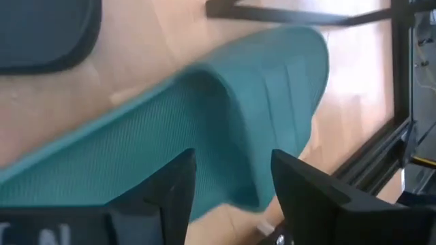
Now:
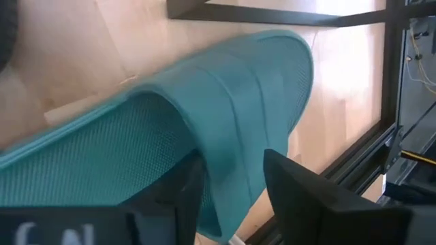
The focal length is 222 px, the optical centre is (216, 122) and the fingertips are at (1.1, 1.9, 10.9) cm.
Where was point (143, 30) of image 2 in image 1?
[186, 28]
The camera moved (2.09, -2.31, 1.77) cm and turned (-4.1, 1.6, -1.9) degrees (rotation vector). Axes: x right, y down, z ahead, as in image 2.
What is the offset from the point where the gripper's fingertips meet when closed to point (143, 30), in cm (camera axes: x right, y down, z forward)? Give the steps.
Match in image 1: (186, 28)
Lens distortion: small
With the camera's turn undone = (186, 28) rotated by (4.1, -1.6, 1.9) degrees = (182, 7)
Shift in x = 182 − 143 = 39 px
Pixels from centre = 182 − 216 = -34 px
Depth = (focal length × move right − pixels from centre × move ahead) ÷ shift = (222 × 2.09 − (-34) × 1.77) ÷ 39 = (463.98 − (-60.18)) ÷ 39 = 524.16 ÷ 39 = 13.4 cm
Right of the camera = (x − centre x) × depth ÷ focal length = (143 − 216) × 13.4 ÷ 222 = -4.4 cm
Down from the camera = (y − centre y) × depth ÷ focal length = (30 − 122) × 13.4 ÷ 222 = -5.6 cm
From the fingertips = (right, down, depth) − fingertips = (-4.4, -5.6, 13.4) − (1.1, 1.9, 10.9) = (-5.5, -7.5, 2.5) cm
Is that point where the fingertips would close? no
